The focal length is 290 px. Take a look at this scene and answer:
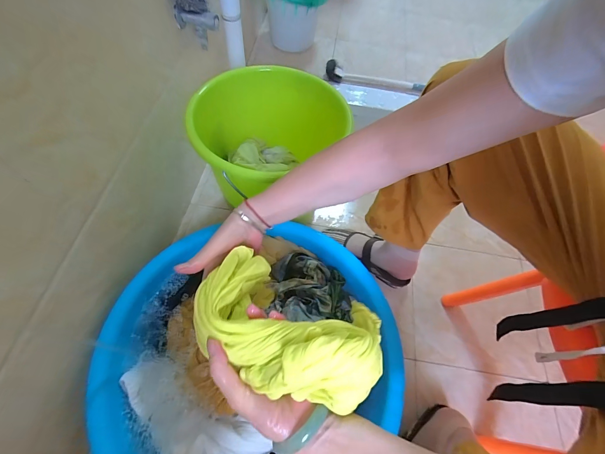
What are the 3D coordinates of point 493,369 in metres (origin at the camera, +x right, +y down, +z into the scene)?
(0.426, 0.319, 0.654)

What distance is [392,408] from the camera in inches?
17.13

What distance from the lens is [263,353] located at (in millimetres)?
274

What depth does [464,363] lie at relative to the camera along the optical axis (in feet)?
2.161

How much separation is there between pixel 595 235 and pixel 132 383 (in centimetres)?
70.3

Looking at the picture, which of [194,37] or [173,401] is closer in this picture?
[173,401]

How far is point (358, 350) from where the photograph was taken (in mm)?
259

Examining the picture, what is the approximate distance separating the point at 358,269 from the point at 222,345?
0.341 metres

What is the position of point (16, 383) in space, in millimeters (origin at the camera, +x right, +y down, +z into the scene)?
(-359, 196, 365)

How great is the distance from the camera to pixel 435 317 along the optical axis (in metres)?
0.701

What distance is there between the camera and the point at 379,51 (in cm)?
116.4

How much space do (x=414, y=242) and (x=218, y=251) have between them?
41.1 centimetres

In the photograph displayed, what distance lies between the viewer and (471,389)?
2.084ft

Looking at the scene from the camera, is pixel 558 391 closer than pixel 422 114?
No

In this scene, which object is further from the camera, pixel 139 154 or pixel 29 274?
pixel 139 154

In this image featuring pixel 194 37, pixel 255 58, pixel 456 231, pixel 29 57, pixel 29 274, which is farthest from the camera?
pixel 255 58

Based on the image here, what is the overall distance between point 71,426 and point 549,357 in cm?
74.2

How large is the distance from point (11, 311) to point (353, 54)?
125.5 centimetres

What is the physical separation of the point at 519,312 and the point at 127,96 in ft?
3.300

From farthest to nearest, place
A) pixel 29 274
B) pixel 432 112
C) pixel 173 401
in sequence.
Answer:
pixel 173 401
pixel 29 274
pixel 432 112

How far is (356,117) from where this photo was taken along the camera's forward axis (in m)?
1.135

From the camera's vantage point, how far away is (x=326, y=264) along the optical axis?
0.592 metres

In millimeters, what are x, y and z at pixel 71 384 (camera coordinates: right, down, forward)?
(-361, 246, 454)
